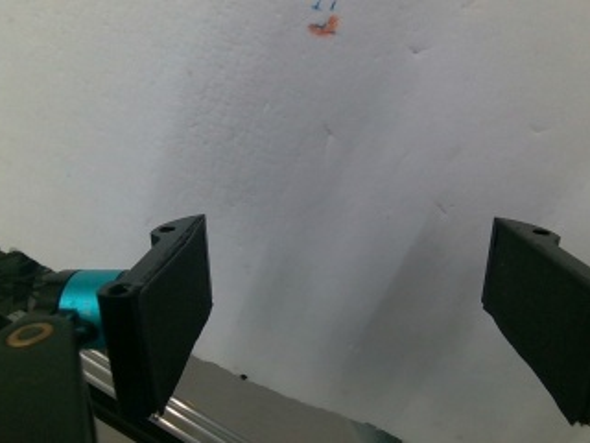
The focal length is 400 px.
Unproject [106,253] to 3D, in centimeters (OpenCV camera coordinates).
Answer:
(-8.0, 1.4, 17.2)

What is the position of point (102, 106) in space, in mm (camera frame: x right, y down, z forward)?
(-74, -45, 157)

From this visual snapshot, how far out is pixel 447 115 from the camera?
12.7 cm

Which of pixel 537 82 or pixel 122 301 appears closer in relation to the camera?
pixel 122 301

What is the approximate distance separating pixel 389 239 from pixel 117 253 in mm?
113

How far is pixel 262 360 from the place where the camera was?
0.537ft

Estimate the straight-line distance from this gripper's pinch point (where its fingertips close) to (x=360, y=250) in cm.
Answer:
3.3

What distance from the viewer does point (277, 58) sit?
0.14 m

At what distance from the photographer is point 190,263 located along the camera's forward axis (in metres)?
0.09

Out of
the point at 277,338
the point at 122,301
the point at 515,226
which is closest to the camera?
the point at 122,301

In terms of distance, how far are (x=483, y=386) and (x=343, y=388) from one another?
0.171 feet

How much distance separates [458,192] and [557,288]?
0.199 ft

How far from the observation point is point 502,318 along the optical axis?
9.4cm

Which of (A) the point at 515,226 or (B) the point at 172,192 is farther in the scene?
(B) the point at 172,192

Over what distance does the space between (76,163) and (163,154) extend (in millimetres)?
40

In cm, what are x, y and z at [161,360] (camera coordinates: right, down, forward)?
(-2.5, 2.6, 7.5)

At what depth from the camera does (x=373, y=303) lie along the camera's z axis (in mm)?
146

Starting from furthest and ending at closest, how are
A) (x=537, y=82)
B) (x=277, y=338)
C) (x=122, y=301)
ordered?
(x=277, y=338) > (x=537, y=82) > (x=122, y=301)

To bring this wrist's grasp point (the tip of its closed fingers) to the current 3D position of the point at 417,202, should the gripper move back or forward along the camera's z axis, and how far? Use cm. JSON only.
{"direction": "forward", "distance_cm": 2.3}

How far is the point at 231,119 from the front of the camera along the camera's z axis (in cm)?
14.5

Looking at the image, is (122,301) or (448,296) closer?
(122,301)

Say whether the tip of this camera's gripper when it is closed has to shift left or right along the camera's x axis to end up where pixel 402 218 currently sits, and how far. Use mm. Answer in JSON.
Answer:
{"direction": "right", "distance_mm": 24}

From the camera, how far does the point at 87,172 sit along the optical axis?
16.5 cm

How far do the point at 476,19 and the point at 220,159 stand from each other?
0.316 ft

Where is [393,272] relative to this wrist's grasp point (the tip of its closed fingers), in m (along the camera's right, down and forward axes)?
(0.022, 0.011, 0.029)

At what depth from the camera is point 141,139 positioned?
0.510 ft
